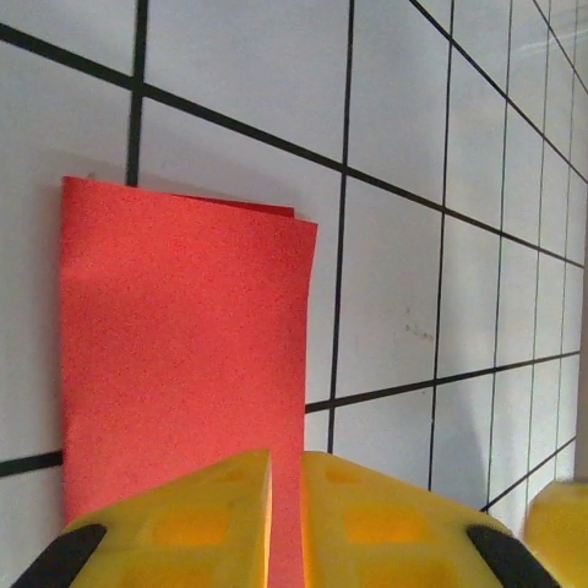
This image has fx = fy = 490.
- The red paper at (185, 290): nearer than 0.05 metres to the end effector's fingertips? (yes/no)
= No.
